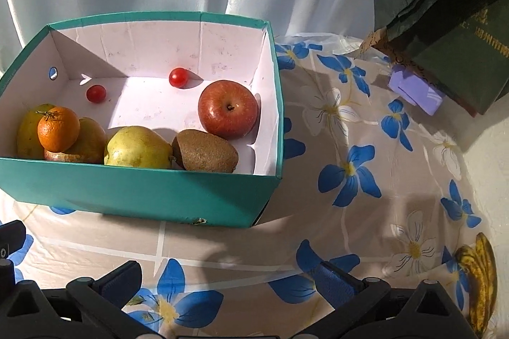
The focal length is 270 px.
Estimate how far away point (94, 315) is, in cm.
6.4
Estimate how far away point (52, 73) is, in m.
0.278
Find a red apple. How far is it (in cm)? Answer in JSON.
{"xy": [228, 108], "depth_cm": 26.4}
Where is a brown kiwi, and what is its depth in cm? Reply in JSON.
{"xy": [197, 150], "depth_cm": 25.3}
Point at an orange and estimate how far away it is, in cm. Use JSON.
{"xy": [58, 128], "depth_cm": 18.8}
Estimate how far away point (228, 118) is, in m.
0.260
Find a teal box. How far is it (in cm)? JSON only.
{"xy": [129, 54], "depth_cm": 29.3}
